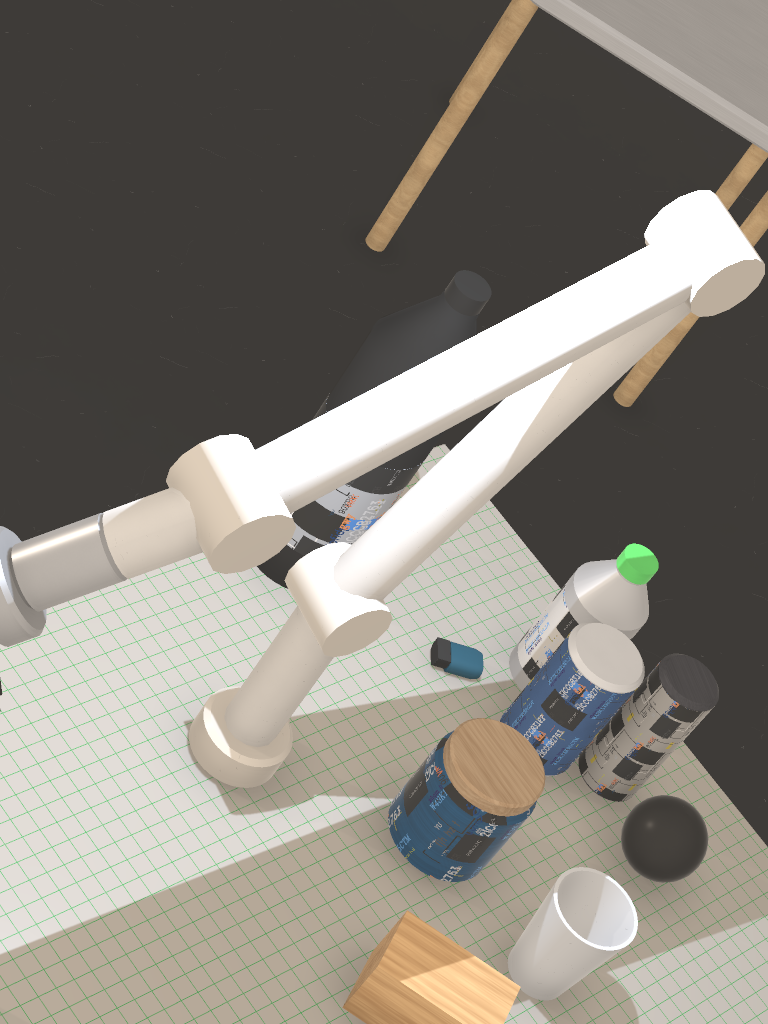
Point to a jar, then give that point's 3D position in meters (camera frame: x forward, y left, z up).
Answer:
[466, 799], at (1.878, -0.059, -0.205)

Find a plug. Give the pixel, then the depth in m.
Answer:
(457, 658), 2.074 m

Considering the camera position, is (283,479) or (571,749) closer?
(283,479)

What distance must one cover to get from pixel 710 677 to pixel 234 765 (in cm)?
38.0

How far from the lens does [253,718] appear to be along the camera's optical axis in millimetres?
1876

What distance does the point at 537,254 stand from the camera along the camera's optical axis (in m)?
3.55

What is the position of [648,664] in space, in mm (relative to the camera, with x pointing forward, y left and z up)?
(3129, -314, -181)

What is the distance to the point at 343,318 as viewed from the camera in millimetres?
3284

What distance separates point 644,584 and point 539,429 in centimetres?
36.8

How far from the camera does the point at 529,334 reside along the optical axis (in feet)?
5.14

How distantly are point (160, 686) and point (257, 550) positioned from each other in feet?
1.56

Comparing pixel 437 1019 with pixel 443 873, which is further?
pixel 443 873

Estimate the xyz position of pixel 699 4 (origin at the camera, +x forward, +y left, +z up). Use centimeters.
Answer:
(322.9, -38.6, 62.1)

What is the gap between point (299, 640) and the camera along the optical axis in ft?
5.96

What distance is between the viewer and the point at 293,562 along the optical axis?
2.04 m

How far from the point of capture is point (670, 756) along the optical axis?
2.14m

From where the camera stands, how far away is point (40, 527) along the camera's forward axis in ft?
9.29

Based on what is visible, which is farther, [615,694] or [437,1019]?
[615,694]

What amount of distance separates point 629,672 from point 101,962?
474 mm
